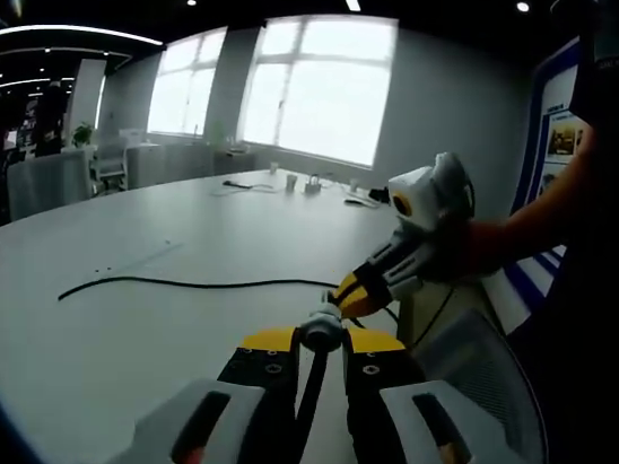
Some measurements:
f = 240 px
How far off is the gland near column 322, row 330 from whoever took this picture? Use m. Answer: Around 0.109 m.
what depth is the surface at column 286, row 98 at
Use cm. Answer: Around 256.0 cm.
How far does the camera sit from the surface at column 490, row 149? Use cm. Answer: Around 172.6 cm.
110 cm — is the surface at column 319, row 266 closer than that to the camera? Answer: Yes.
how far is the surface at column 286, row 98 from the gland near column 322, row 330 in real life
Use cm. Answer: Around 297.0 cm.
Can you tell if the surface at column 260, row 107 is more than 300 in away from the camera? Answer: No.
